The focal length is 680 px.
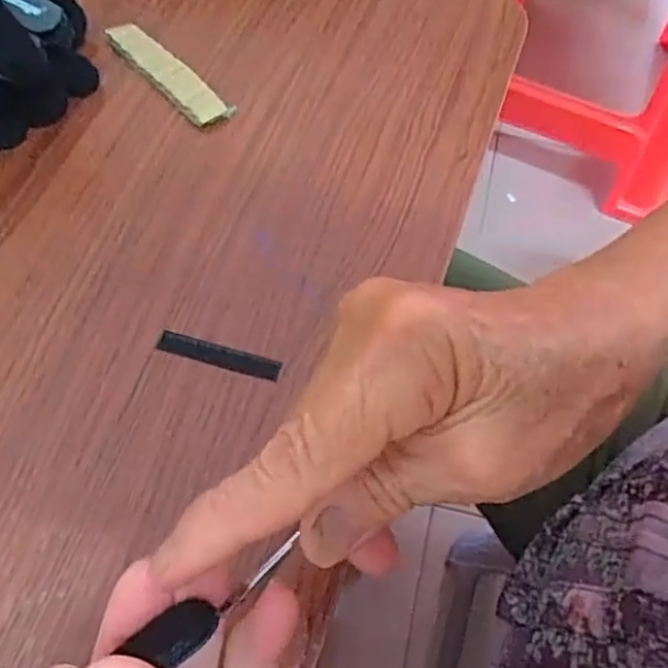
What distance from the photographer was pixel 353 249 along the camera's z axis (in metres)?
0.329

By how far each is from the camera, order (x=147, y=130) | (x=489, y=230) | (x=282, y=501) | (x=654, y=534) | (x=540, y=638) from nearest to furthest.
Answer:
(x=282, y=501), (x=654, y=534), (x=540, y=638), (x=147, y=130), (x=489, y=230)

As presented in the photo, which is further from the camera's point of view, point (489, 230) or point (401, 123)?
point (489, 230)

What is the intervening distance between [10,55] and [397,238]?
215 mm

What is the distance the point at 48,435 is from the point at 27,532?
39mm

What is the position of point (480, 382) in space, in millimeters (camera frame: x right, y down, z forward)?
(35, 12, 164)

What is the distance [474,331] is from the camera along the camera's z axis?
16.5 centimetres

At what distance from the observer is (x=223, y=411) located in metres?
0.290

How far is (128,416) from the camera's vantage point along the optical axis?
0.943 feet

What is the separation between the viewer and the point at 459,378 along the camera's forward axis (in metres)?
0.163

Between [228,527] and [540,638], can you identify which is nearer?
[228,527]

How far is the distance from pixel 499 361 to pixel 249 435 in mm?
148

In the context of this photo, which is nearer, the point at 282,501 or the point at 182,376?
the point at 282,501

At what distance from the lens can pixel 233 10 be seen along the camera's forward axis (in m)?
0.390

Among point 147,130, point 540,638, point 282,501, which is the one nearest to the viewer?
point 282,501

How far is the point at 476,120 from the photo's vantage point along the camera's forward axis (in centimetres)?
36.7

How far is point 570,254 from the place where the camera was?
0.985 metres

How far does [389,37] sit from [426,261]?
0.152 metres

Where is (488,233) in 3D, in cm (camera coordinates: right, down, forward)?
(22.3, -14.6, 98.6)

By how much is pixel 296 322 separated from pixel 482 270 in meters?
0.179

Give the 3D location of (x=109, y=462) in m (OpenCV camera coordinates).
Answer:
(-0.092, 0.052, 0.279)

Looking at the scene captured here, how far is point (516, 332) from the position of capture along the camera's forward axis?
171 mm

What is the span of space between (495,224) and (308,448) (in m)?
0.884
